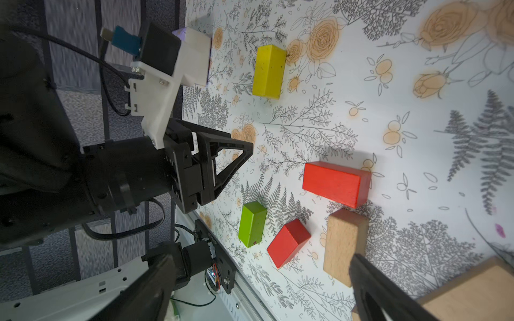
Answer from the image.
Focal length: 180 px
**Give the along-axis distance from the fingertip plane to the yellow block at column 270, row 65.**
8.0 inches.

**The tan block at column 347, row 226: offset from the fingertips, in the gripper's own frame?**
Right: 3.2 inches, then down: 1.6 inches, then forward: 2.6 inches.

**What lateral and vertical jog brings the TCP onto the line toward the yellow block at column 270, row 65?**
Right: 0.5 inches, then up: 3.5 inches.

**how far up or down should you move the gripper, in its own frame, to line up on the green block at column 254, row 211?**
Down: 4.1 inches.

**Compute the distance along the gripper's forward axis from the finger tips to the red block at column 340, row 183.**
3.3 inches.

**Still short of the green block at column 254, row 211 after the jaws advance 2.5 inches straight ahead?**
Yes.

